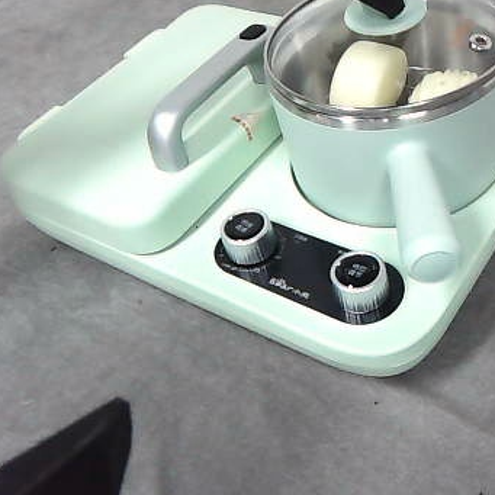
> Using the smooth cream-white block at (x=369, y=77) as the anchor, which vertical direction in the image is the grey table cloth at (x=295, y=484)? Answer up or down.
down
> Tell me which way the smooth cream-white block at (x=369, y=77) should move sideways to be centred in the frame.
left
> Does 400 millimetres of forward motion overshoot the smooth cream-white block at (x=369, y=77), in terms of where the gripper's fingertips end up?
yes
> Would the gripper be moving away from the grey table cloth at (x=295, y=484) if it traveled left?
no
